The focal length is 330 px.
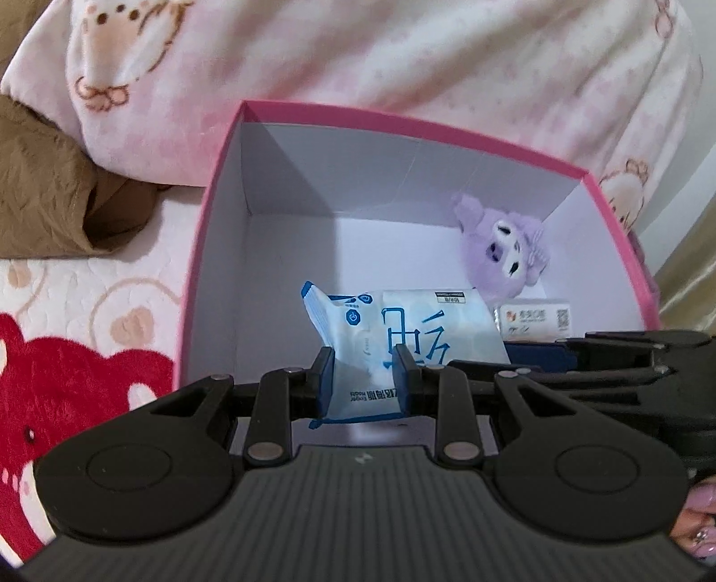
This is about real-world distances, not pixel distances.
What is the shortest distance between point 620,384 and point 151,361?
0.254 meters

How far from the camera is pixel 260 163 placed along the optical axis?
21.3cm

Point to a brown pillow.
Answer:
(40, 189)

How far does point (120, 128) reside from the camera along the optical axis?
16.1cm

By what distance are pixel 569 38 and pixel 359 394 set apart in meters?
0.300

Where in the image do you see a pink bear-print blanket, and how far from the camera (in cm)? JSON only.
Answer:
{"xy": [358, 58], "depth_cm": 18.5}

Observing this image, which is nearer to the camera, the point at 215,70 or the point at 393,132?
the point at 215,70

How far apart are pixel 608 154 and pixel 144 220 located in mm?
429

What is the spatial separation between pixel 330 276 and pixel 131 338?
0.155 m

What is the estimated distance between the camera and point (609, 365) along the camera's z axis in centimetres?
13.7

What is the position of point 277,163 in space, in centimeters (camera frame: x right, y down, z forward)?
(-5.7, -7.7, 21.5)

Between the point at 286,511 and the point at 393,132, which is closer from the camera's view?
the point at 286,511

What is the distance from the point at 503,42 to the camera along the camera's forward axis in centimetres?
18.3

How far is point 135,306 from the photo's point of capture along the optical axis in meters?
0.199

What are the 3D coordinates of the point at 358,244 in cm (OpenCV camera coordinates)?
(-0.2, -2.6, 26.9)

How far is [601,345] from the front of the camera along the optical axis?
0.469 feet

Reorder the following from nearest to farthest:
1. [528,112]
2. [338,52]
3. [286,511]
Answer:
1. [286,511]
2. [338,52]
3. [528,112]

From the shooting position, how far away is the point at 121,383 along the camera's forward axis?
0.172 metres

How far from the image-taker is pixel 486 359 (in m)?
0.174
